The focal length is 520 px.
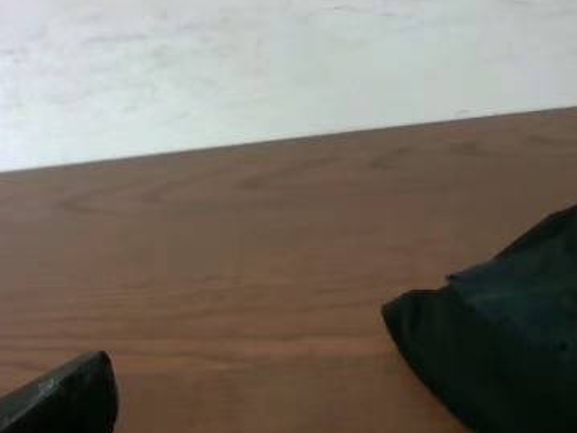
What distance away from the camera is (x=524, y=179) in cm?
45.2

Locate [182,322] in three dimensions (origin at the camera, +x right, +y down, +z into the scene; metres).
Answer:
(-0.072, 0.074, 0.384)

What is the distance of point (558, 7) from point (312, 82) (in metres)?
0.27

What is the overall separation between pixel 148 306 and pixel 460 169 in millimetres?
302

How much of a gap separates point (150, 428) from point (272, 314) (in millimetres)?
103

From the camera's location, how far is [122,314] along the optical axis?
1.329 ft

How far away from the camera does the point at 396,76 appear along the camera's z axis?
22.07 inches

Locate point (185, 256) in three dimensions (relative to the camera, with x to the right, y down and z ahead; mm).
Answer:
(-83, 33, 453)

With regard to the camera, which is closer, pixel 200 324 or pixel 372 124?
pixel 200 324

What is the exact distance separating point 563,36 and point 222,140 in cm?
39.8

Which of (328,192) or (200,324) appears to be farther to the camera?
(328,192)

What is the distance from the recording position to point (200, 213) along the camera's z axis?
514 millimetres

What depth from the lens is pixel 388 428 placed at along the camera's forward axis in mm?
275

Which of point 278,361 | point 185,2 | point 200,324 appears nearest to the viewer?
point 278,361

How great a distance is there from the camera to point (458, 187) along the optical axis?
0.46m

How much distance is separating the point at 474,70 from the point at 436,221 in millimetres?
221

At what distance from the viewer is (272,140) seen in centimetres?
62.5

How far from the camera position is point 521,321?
0.965 feet

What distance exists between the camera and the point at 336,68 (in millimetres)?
564

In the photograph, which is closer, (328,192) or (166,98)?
(328,192)

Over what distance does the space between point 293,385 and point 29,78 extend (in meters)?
0.48

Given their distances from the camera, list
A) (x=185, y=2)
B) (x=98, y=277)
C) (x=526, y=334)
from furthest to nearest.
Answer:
(x=185, y=2) > (x=98, y=277) > (x=526, y=334)

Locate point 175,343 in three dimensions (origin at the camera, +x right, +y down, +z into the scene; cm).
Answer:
(-7.4, 8.5, 36.8)
